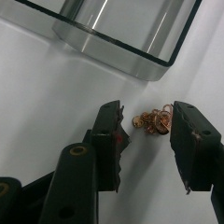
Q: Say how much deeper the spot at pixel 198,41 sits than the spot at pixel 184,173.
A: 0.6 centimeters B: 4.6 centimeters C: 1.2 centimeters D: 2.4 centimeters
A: B
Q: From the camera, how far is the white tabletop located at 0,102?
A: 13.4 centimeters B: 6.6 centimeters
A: A
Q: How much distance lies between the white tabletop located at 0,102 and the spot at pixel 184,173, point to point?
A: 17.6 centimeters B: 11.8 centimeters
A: B
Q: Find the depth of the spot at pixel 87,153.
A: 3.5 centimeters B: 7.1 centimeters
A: B
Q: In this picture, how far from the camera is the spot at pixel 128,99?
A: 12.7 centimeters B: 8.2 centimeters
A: A
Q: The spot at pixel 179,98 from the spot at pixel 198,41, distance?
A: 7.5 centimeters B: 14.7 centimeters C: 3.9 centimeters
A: C
